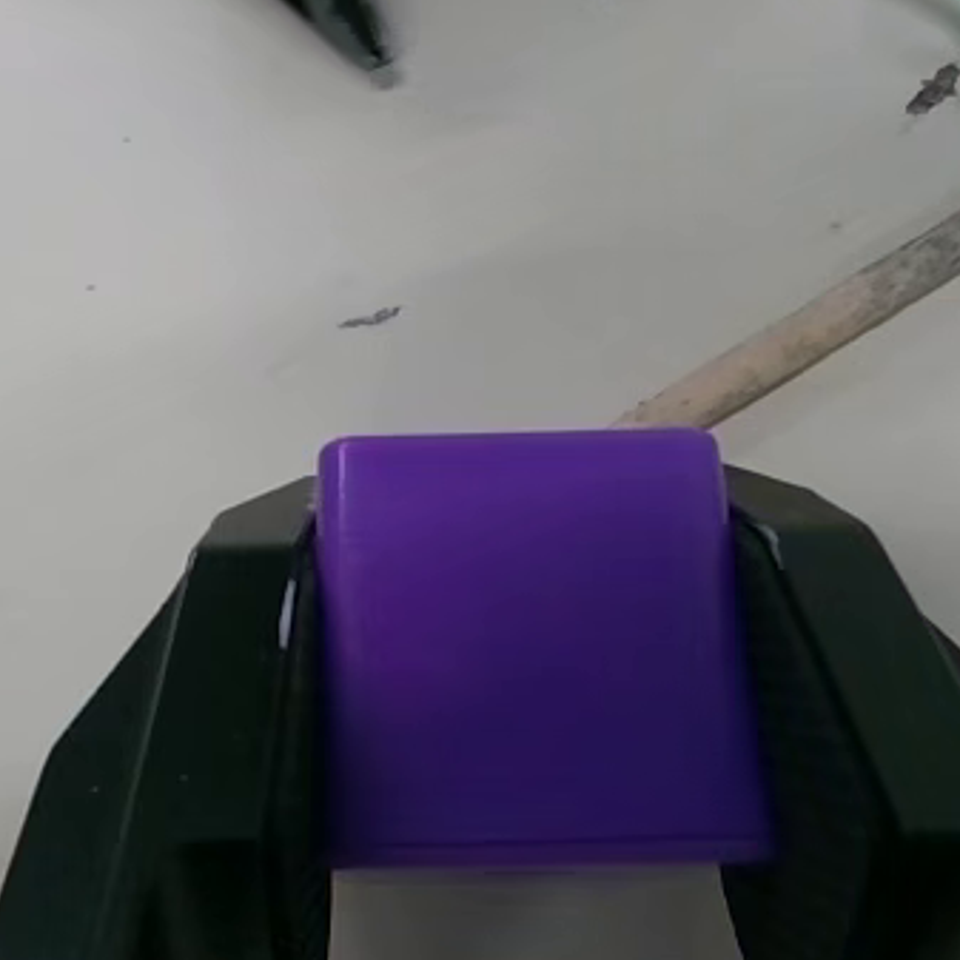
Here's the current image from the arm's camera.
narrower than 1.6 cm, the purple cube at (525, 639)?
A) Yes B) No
B
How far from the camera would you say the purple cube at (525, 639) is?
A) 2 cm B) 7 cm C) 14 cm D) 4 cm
B
